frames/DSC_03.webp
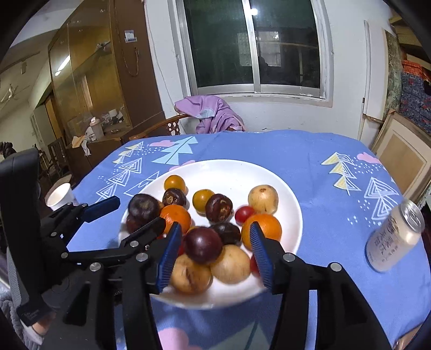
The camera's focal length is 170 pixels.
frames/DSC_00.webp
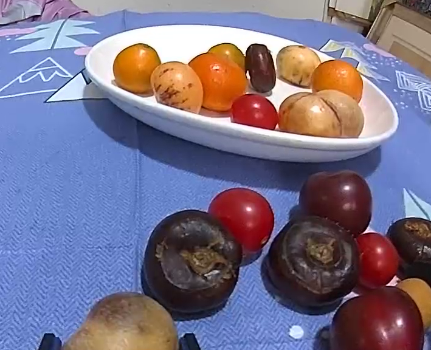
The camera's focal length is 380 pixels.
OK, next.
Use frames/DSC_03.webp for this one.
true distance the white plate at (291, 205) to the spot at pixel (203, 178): 16.6 centimetres.
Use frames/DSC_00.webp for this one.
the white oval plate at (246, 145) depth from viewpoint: 21.0 centimetres.
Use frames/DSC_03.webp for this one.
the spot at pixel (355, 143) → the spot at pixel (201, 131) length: 88.6 centimetres.
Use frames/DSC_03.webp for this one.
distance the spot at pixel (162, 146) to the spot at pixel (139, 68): 96.3 centimetres.
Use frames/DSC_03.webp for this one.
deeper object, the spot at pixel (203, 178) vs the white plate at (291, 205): The spot at pixel (203, 178).
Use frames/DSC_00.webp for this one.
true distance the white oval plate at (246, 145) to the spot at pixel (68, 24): 38.4 centimetres.
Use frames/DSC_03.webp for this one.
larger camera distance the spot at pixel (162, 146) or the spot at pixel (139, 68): The spot at pixel (139, 68).
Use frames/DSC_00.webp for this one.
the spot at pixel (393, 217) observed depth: 23.0 centimetres.
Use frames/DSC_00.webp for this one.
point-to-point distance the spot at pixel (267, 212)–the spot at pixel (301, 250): 2.3 centimetres.
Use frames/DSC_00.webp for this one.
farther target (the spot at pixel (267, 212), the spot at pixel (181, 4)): The spot at pixel (181, 4).
